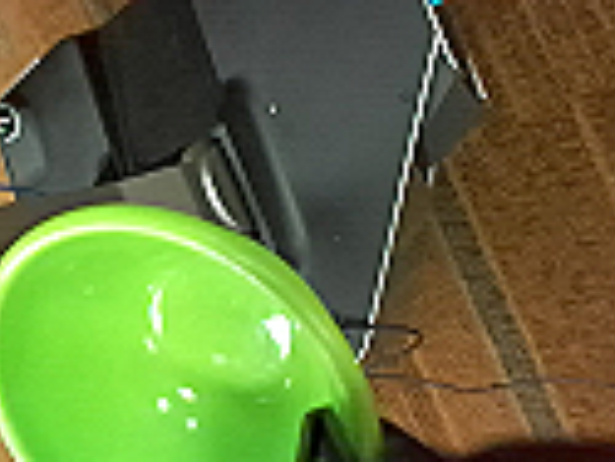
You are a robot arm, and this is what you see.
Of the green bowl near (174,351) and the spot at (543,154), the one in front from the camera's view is the green bowl near (174,351).
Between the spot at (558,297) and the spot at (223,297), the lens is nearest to the spot at (223,297).
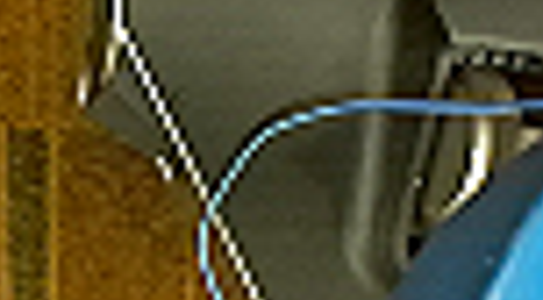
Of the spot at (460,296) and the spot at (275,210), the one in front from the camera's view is the spot at (460,296).
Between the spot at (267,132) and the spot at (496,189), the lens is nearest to the spot at (496,189).
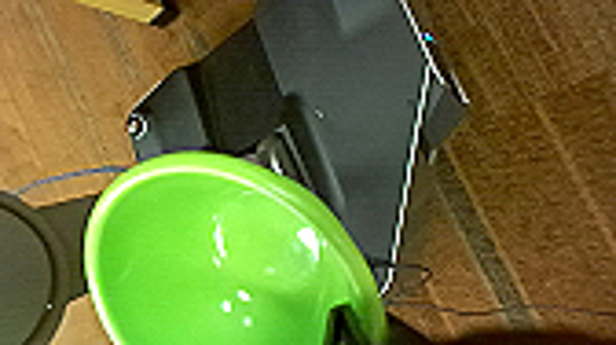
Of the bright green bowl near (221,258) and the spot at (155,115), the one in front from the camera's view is the bright green bowl near (221,258).
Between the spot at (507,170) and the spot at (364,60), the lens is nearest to the spot at (364,60).
